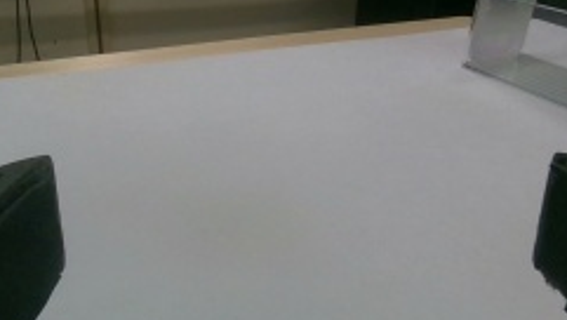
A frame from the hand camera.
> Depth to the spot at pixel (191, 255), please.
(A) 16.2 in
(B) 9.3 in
B
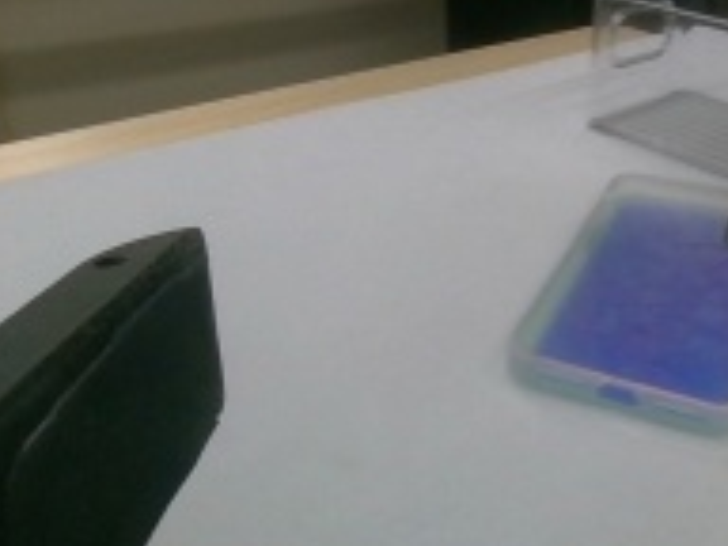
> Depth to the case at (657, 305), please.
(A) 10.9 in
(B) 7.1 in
A
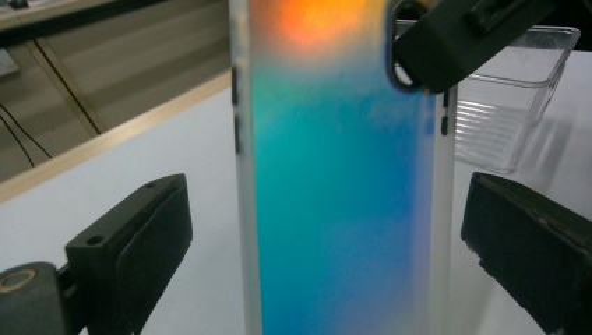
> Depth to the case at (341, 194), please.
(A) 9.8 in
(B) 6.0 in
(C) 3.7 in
C
